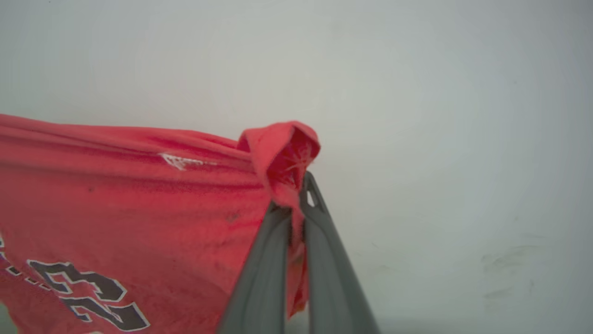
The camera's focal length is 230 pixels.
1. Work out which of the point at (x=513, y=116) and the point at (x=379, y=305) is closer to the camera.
point at (x=513, y=116)
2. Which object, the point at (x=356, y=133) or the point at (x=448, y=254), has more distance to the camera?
point at (x=448, y=254)
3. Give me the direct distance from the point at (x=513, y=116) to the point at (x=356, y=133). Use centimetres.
20.0
